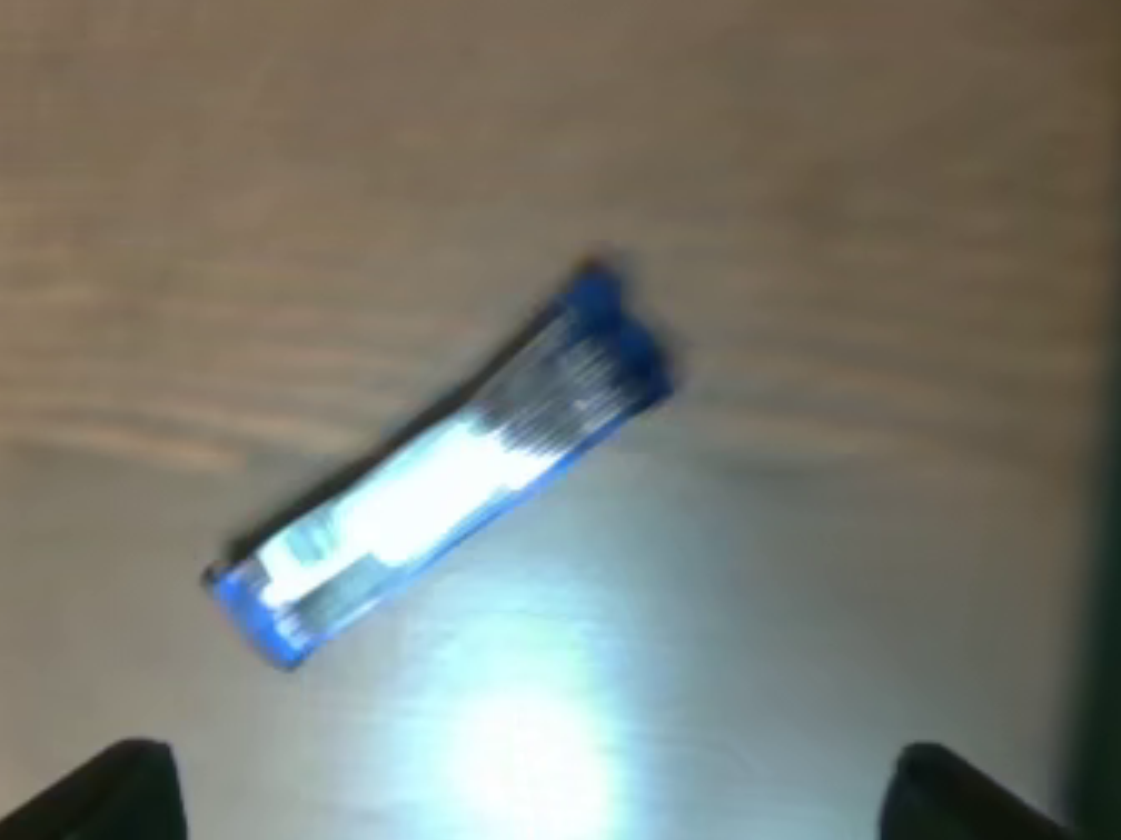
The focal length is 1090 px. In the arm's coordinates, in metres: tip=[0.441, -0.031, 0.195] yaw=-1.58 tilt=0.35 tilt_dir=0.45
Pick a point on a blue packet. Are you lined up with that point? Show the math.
Blue packet: at (575, 378)
Going straight down, the gripper lands at: (637, 436)
Offset right in the image ≈ -0.015 m
Offset up in the image ≈ 0.017 m
Image right, in the arm's axes = (cos(yaw), sin(yaw)) = (cos(-1.58), sin(-1.58)) = (-0.009, -1.000)
Image up, in the arm's axes = (-sin(yaw), cos(yaw)) = (1.000, -0.009)
Move = offset right × image right + offset up × image up = -0.015 × (-0.009, -1.000) + 0.017 × (1.000, -0.009) = (0.017, 0.015) m
Goal = tip + move = (0.441, -0.031) + (0.017, 0.015) = (0.458, -0.016) m
Distance to move = √(0.017² + 0.015²) = 0.023 m
Lined up (within 0.02 m)? 0.023 ≥ 0.02, so no
